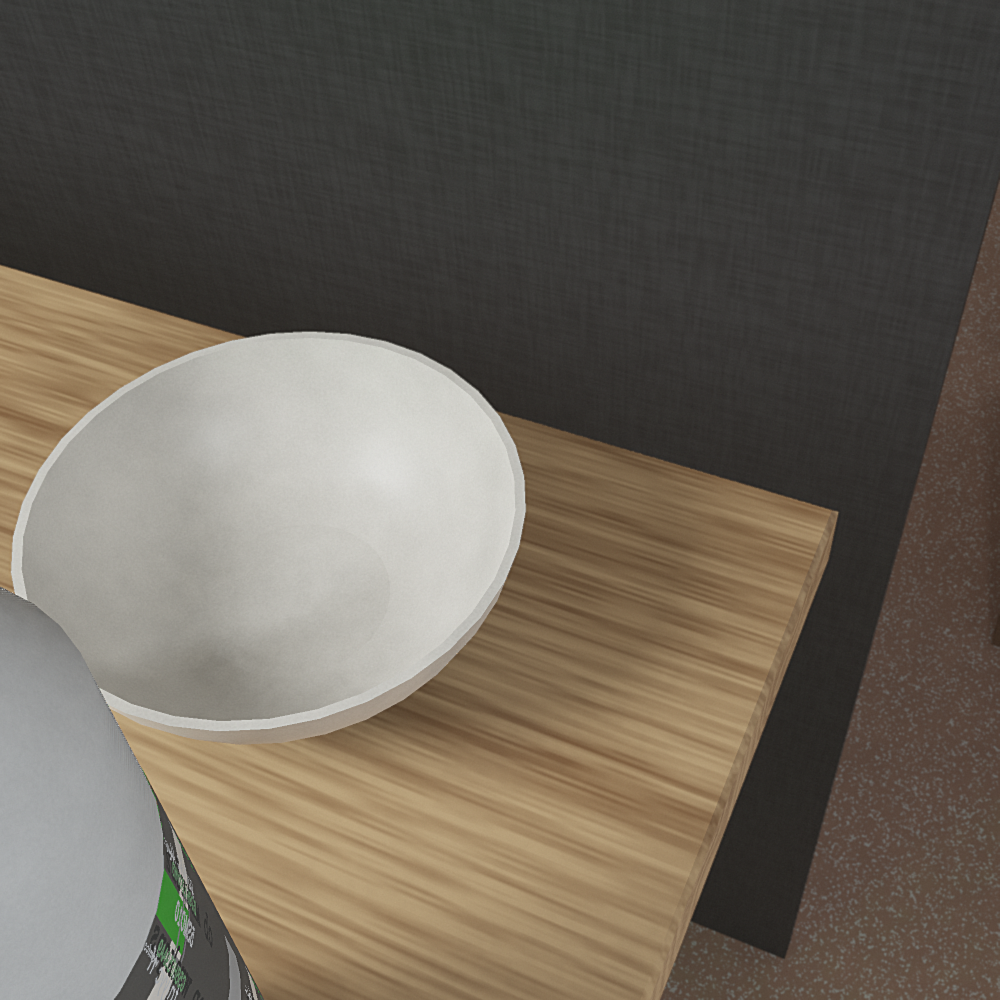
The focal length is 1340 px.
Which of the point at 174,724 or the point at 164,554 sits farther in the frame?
the point at 164,554

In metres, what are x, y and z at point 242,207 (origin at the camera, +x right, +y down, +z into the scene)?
(-0.160, -0.181, 0.833)

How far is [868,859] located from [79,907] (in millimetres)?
1277

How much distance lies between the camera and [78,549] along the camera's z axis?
420mm

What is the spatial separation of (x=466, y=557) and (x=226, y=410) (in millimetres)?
100

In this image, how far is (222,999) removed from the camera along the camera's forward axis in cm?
25.0

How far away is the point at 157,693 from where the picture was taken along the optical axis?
15.65 inches

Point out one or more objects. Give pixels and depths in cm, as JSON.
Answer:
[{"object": "bowl", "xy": [273, 534], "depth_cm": 45.1}]

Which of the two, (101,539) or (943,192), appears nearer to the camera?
(101,539)

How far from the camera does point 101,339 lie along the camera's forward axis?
52.5cm

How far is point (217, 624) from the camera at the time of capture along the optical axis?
0.429m

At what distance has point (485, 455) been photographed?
0.424 metres

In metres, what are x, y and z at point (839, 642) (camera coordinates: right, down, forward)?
(0.226, 0.095, 0.893)

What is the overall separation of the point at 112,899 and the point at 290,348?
27.5 cm

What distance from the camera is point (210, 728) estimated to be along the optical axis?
0.351 m

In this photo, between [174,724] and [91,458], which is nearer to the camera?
[174,724]

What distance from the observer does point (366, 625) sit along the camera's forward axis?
42.5cm

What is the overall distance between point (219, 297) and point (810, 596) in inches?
22.60
